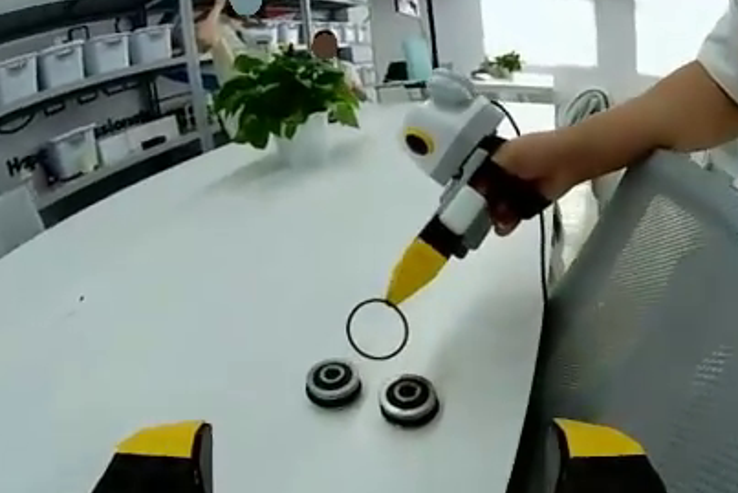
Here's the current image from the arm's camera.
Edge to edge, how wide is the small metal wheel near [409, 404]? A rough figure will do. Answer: About 4 centimeters.
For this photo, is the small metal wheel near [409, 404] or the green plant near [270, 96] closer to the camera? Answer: The small metal wheel, it seems.
